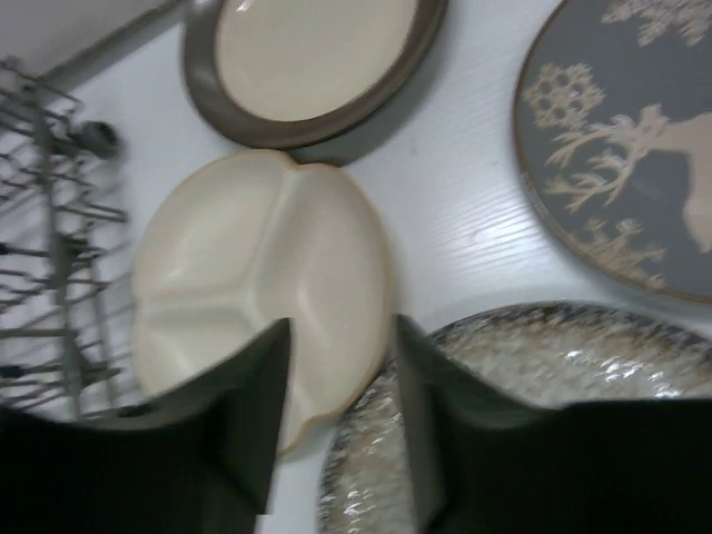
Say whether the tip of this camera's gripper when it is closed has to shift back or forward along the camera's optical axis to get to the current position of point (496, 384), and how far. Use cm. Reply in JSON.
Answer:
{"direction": "forward", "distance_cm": 10.6}

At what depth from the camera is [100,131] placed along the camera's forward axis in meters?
0.391

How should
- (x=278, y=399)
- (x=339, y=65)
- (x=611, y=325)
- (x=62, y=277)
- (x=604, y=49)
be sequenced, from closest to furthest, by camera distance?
(x=278, y=399) < (x=611, y=325) < (x=604, y=49) < (x=62, y=277) < (x=339, y=65)

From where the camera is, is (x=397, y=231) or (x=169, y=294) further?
(x=169, y=294)

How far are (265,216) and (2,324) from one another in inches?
12.54

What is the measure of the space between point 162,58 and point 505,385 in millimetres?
413

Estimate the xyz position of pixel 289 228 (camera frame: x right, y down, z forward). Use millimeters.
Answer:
(-49, -30, 318)

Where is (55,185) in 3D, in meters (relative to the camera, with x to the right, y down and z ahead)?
(-0.228, -0.064, 0.327)

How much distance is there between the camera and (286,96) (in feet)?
1.156

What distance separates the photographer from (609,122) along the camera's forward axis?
0.254 m

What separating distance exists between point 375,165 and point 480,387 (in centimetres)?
25.0

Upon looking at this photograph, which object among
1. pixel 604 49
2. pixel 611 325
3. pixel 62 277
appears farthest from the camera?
pixel 62 277

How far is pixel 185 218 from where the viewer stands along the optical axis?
1.175 feet

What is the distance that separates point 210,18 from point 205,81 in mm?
61

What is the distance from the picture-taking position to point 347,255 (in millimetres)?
312

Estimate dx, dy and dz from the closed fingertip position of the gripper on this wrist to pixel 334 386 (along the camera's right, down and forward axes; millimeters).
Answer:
(-10, 56, 137)

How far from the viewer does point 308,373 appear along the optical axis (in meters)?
0.298

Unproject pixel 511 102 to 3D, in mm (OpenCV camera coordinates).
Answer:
(100, -110, 286)

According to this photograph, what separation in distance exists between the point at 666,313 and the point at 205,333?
0.302 metres

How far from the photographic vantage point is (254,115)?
0.340m

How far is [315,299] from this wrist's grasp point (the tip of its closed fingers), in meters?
0.170

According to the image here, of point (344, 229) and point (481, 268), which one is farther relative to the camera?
point (344, 229)

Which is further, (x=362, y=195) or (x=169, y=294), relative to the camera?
(x=169, y=294)

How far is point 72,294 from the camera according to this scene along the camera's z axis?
399mm

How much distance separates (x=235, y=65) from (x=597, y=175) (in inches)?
11.57

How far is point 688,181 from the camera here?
23.6cm

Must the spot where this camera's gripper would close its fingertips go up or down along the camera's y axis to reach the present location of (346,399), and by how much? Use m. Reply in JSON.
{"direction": "down", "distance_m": 0.060}
